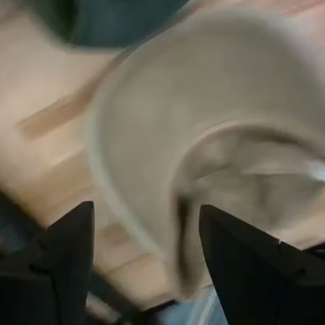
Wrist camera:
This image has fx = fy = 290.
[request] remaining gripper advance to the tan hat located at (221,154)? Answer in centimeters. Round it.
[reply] Approximately 12 cm.
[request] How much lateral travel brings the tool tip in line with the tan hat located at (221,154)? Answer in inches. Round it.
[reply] Right by 3 in.
